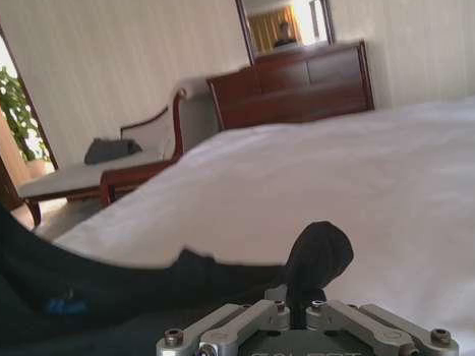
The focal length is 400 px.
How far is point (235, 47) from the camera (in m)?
3.260
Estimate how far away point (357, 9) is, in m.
2.955
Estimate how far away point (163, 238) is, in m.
0.603
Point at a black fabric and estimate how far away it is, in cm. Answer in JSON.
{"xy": [105, 150], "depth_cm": 351.0}
